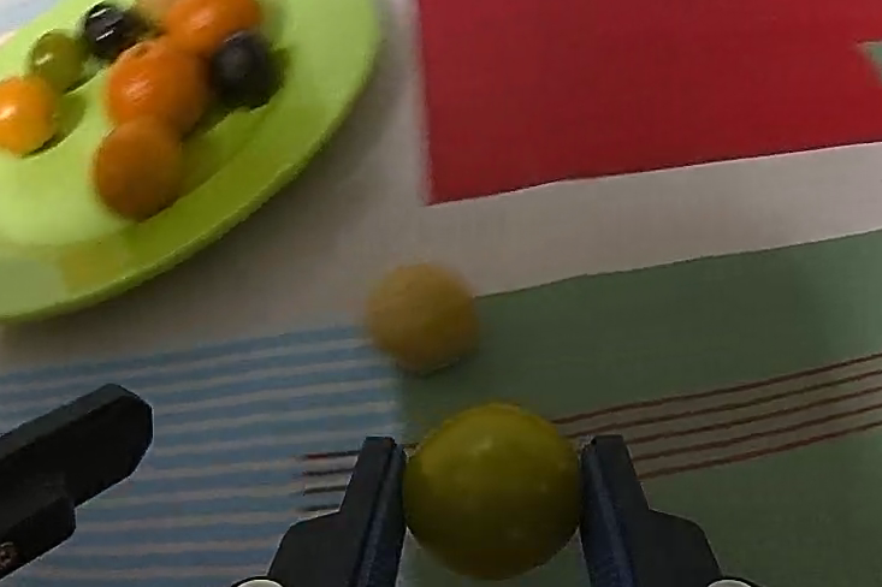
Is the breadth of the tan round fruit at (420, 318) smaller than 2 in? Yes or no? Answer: Yes
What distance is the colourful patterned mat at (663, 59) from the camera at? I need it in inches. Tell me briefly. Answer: Somewhere near 10 in.
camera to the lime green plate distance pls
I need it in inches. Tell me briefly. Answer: 9 in from the camera.
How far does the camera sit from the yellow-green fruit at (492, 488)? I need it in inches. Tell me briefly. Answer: Roughly 4 in.
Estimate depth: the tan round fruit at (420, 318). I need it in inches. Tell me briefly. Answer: That's 7 in.
